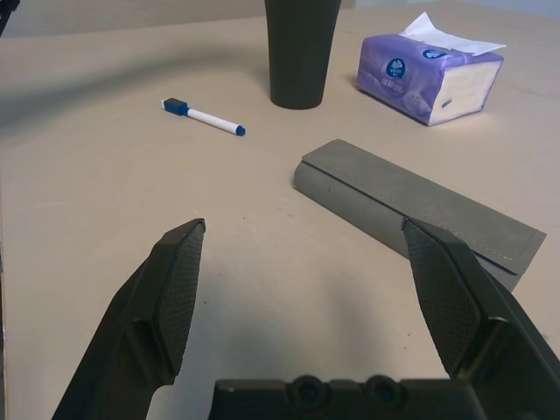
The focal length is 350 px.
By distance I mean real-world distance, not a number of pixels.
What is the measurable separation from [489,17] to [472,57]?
24.83 inches

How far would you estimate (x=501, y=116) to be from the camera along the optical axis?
387 mm

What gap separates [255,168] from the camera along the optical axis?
0.294 m

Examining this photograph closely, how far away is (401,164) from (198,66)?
1.089ft

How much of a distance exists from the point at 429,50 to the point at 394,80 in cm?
4.5

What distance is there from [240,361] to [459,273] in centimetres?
11.6

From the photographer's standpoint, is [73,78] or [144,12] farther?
[144,12]

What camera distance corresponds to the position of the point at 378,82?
0.391m

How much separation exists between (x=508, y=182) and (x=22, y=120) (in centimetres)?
46.3

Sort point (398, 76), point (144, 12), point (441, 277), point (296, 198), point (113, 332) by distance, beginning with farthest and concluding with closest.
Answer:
point (144, 12), point (398, 76), point (296, 198), point (441, 277), point (113, 332)

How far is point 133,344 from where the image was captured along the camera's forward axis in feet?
0.255

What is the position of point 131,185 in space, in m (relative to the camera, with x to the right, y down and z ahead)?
(-0.113, -0.020, 0.272)

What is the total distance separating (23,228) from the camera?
231 millimetres

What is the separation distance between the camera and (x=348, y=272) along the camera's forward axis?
211 mm

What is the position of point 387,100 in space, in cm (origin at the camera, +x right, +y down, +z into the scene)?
(12.9, -12.6, 39.2)

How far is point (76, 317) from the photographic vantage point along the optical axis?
0.600 feet

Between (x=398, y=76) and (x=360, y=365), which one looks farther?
(x=398, y=76)

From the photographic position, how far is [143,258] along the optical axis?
215mm

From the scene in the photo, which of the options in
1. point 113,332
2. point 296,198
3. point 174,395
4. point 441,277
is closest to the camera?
point 113,332

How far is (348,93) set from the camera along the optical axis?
0.427 meters

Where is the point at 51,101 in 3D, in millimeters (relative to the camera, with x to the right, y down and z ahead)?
(-249, -121, 382)

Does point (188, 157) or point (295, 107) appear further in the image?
point (295, 107)
